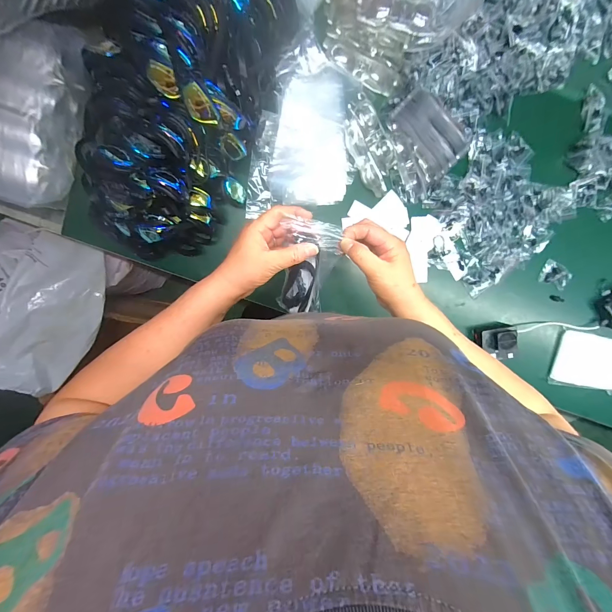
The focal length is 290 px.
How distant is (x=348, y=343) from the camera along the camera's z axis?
22.8 cm

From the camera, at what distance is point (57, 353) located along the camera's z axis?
2.780 ft

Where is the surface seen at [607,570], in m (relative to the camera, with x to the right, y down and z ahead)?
(0.128, 0.113, 0.123)

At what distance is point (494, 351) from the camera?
0.625 m

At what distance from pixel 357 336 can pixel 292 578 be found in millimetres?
155

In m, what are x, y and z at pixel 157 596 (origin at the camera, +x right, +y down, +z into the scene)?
(-0.056, 0.109, 0.108)

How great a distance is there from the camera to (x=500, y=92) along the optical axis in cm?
55.9

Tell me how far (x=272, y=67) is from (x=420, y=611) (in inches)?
27.82

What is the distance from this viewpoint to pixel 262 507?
0.130 m

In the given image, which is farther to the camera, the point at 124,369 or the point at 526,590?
the point at 124,369

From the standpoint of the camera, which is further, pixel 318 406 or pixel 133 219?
pixel 133 219

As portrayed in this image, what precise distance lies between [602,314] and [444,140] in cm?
53.5

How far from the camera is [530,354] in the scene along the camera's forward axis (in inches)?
26.67

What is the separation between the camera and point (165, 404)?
0.588 ft

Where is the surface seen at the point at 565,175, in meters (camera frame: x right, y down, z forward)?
(0.551, -0.278, 0.612)

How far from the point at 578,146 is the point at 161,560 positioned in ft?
2.919

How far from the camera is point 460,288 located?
0.637 meters

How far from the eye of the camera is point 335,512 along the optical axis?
0.128 m

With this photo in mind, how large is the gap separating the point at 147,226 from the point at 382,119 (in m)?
0.500

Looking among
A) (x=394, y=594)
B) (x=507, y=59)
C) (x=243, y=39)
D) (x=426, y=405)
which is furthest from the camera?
(x=507, y=59)

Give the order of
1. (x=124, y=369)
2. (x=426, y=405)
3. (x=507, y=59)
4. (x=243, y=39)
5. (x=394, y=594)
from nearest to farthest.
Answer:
1. (x=394, y=594)
2. (x=426, y=405)
3. (x=124, y=369)
4. (x=243, y=39)
5. (x=507, y=59)

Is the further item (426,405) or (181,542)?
(426,405)

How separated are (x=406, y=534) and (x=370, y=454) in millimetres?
36
